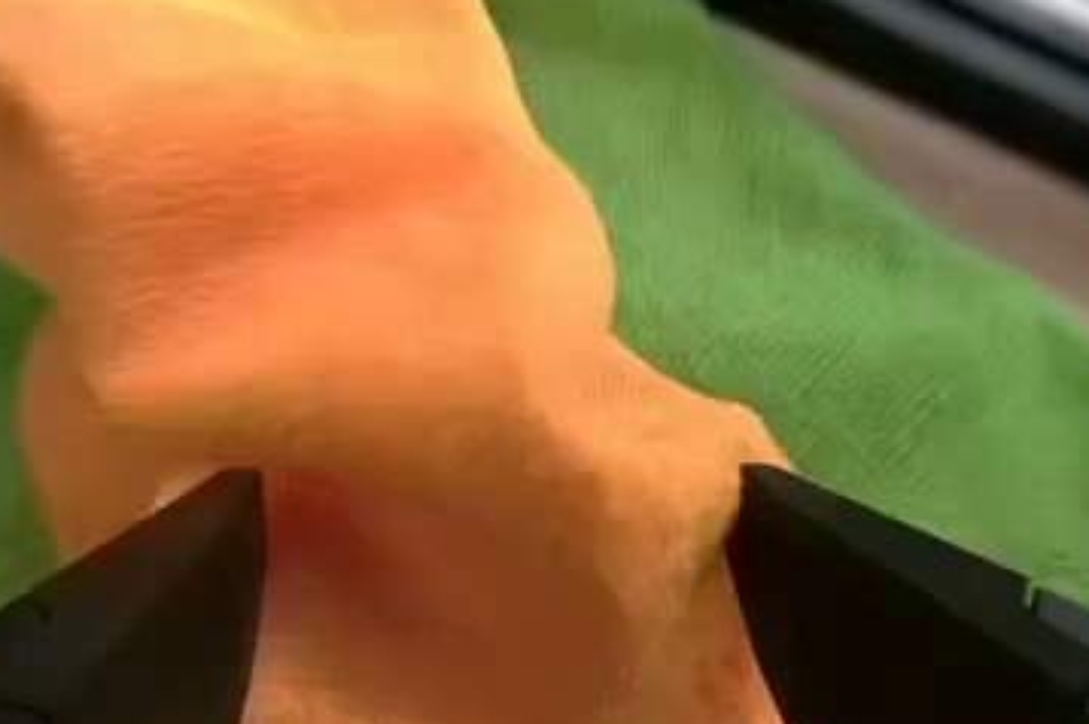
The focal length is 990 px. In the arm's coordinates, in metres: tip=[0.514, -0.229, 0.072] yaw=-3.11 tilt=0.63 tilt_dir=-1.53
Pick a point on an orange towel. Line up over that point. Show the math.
Orange towel: at (339, 308)
Where the gripper would land: (510, 510)
Error right in the picture ≈ -0.019 m
Error up in the picture ≈ 0.022 m
Picture right, in the arm's axes = (cos(yaw), sin(yaw)) = (cos(-3.11), sin(-3.11)) = (-1.000, -0.032)
Picture up, in the arm's axes = (-sin(yaw), cos(yaw)) = (0.032, -1.000)
Move = error right * picture right + error up * picture up = -0.019 * (-1.000, -0.032) + 0.022 * (0.032, -1.000) = (0.020, -0.021) m
Target = tip + move = (0.514, -0.229) + (0.020, -0.021) = (0.534, -0.250) m
Distance to move = sqrt(0.020^2 + (-0.021)^2) = 0.029 m
Lined up already (within 0.02 m)? 0.029 >= 0.02, so no
